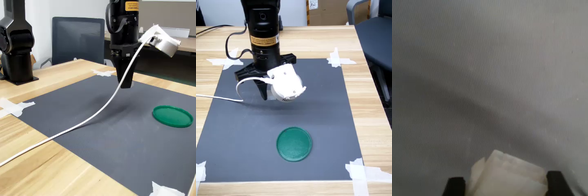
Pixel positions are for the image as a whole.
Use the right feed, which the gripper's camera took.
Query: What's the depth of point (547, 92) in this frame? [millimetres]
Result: 169 millimetres
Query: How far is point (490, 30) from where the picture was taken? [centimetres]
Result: 15.0 centimetres
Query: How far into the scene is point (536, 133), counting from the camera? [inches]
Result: 7.1 inches
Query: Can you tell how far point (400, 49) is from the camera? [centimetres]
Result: 14.9 centimetres
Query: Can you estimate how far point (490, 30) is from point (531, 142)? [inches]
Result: 3.4 inches
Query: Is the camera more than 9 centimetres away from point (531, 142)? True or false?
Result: True
